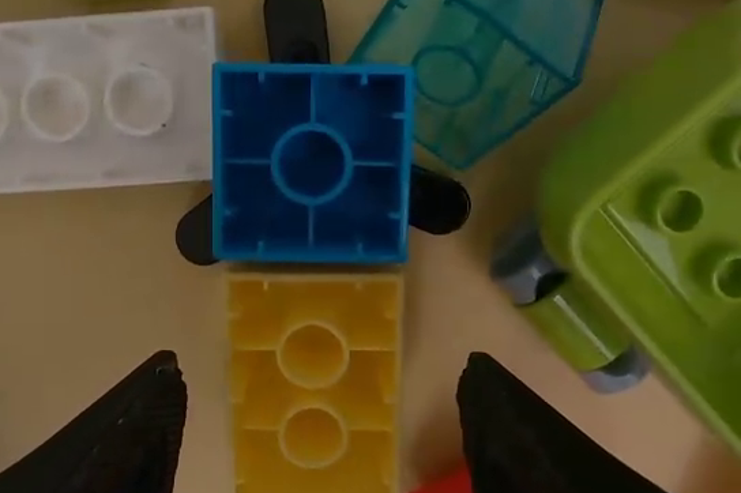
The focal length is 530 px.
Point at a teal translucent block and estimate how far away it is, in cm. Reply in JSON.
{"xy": [481, 29], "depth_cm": 8.6}
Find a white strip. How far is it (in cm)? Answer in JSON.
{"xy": [46, 102], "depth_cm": 10.0}
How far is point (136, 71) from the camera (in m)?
0.099
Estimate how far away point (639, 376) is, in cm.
10.0
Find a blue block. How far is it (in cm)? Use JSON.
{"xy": [311, 162], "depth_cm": 9.0}
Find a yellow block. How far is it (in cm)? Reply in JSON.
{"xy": [313, 388], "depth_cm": 9.3}
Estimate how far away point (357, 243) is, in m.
0.089
